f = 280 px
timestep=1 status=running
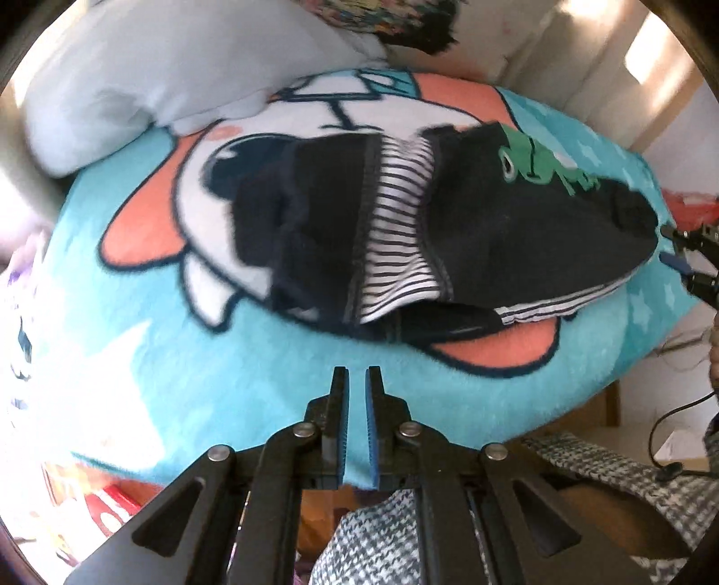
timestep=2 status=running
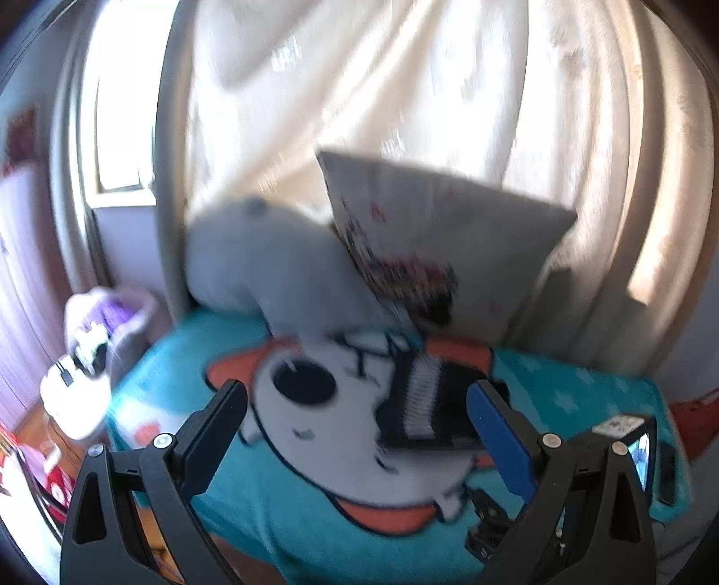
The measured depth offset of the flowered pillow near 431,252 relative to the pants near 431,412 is 4.9 centimeters.
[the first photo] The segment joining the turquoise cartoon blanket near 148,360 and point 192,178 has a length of 15.2 centimeters.
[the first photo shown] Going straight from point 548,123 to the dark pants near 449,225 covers 34.3 centimeters.
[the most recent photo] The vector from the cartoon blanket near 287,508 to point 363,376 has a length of 23.5 centimeters.
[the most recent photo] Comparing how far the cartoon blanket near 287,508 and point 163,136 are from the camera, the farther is point 163,136.
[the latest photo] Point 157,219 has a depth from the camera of 40.8 centimeters.
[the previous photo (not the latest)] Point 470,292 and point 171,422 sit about 20.4 centimeters from each other.
